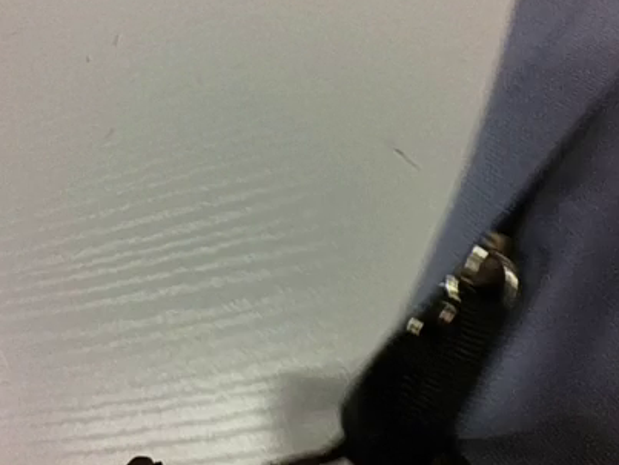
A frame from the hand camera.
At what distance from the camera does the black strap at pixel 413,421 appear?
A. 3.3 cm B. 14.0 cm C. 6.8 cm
B.
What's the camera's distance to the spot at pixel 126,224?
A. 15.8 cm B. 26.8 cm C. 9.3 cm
A.
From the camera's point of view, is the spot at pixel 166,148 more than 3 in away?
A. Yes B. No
A.
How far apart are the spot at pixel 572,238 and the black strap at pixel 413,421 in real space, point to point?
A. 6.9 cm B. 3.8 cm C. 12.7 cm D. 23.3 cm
A.
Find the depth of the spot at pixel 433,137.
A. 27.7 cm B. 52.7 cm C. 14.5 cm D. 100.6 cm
C.
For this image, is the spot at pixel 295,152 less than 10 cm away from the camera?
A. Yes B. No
B.
